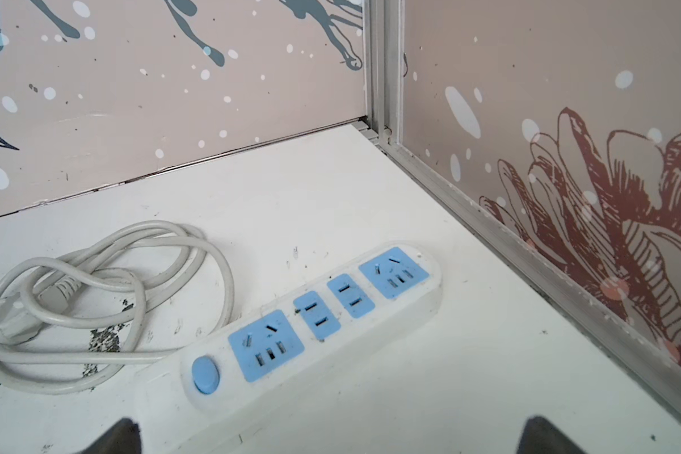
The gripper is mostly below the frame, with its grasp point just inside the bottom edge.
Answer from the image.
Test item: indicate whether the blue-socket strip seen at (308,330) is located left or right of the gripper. left
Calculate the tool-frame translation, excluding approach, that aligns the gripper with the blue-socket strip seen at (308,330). left by 12 mm and down by 64 mm
